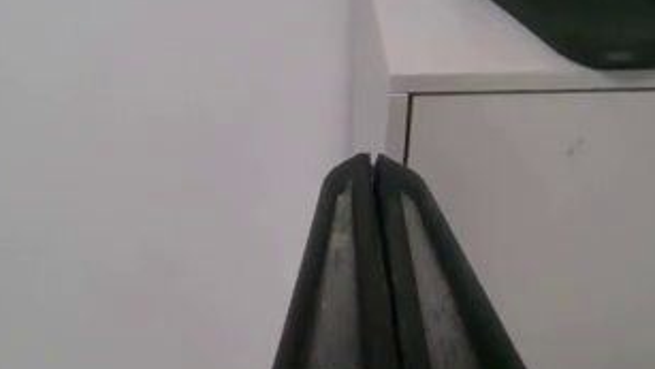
### Estimate the distance from the camera to the spot at pixel x=344, y=18.
[1] 0.45 m
[2] 0.64 m
2

### In this image, which is closer: the spot at pixel x=615, y=114 or the spot at pixel x=210, y=82?
[1] the spot at pixel x=210, y=82
[2] the spot at pixel x=615, y=114
2

### The spot at pixel x=201, y=22 vs the spot at pixel x=564, y=109: how much deeper into the scene is the first?
[1] 0.27 m
[2] 0.52 m
1

### From the camera, how far is the spot at pixel x=301, y=109?
[1] 1.41 m
[2] 0.69 m
[3] 5.93 m
[4] 2.89 m
2

### How far does the camera sit from the spot at pixel x=180, y=154?
[1] 2.12 m
[2] 0.71 m
[3] 1.23 m
2

### Distance between the spot at pixel x=301, y=109 and the spot at pixel x=564, y=109 please
[1] 0.36 m
[2] 0.54 m
1

